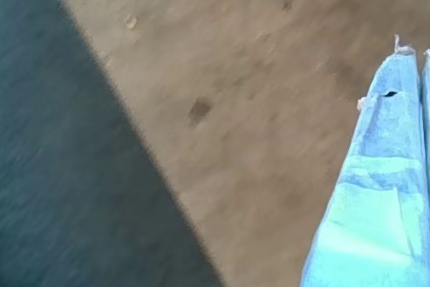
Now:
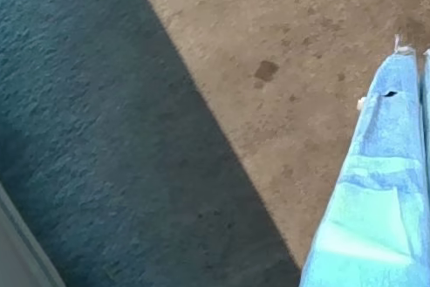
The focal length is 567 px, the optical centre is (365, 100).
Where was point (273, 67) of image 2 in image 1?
[207, 106]
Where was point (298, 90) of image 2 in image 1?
[232, 129]
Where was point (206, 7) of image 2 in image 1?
[141, 47]
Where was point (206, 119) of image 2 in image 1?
[142, 156]
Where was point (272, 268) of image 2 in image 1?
out of view
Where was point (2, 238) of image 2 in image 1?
out of view
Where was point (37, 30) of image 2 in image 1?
out of view
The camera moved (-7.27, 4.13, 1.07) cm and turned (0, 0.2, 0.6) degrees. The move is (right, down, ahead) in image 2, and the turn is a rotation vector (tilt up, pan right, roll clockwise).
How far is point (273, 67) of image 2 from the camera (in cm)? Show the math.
Match in image 1: (207, 106)
Lens distortion: small
With the camera's turn undone = (207, 106) rotated by (0, -0.2, -0.6) degrees = (205, 108)
Parallax in x = 205 - 273 = -68 px
Pixels from centre = 205 - 365 = -160 px
Depth = (focal length · move right - pixels from centre · move ahead) / parallax = (567 · (-7.27) - (-160) · 1.07) / (-68) = (-4122.09 - (-171.2)) / (-68) = -3950.89 / (-68) = 58.1 cm
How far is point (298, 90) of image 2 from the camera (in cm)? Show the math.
Match in image 1: (232, 129)
Lens distortion: small
With the camera's turn undone = (232, 129) rotated by (0, -0.2, -0.6) degrees = (230, 130)
Parallax in x = 230 - 298 = -68 px
Pixels from centre = 230 - 365 = -135 px
Depth = (focal length · move right - pixels from centre · move ahead) / parallax = (567 · (-7.27) - (-135) · 1.07) / (-68) = (-4122.09 - (-144.45)) / (-68) = -3977.64 / (-68) = 58.5 cm
